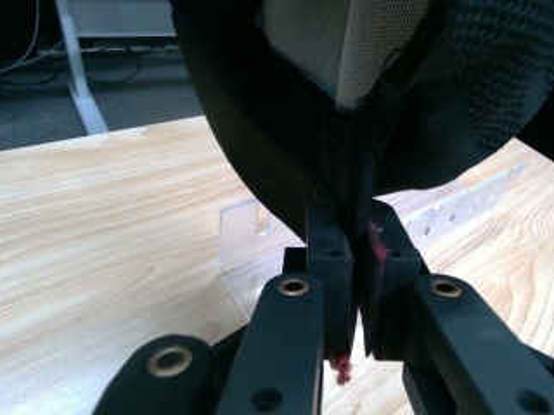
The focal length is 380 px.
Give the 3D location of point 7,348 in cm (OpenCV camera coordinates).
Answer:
(-15.4, 8.1, 22.8)

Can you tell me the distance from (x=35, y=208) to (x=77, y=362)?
0.14 meters

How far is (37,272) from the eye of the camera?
265mm

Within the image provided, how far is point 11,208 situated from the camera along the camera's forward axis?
0.30 m

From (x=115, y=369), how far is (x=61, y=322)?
0.156 feet

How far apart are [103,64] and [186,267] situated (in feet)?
5.85

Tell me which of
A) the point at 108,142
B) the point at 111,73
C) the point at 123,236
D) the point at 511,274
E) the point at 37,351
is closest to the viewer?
the point at 37,351

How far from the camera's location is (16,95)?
1509 millimetres

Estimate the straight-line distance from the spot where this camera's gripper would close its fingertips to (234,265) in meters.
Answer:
0.18

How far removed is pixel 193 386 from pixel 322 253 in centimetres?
3.8

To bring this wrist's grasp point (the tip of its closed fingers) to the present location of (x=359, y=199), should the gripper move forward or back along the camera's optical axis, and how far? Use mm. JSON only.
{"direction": "back", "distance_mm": 23}

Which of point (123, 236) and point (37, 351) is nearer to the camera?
point (37, 351)

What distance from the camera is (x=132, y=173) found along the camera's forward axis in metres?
0.35

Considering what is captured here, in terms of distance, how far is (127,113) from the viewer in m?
1.53

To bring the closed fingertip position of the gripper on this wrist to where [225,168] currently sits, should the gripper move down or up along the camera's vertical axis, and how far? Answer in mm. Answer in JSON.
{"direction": "up", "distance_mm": 44}

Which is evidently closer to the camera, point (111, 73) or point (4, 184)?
point (4, 184)

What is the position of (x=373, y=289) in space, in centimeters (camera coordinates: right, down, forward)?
(2.1, 1.8, 8.0)

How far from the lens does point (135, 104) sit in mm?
1584

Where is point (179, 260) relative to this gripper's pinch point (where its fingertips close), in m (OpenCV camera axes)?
(-0.093, 0.033, 0.177)

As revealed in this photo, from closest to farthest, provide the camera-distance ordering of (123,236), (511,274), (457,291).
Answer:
(457,291), (123,236), (511,274)

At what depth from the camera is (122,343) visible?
238 millimetres

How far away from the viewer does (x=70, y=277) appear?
0.872ft

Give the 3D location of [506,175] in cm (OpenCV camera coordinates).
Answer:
(21.2, -3.0, 32.9)

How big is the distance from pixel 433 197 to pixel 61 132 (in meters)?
1.40

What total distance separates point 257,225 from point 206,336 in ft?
0.26

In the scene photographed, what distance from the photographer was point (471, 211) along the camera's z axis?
34.5cm

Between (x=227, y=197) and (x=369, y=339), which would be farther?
(x=227, y=197)
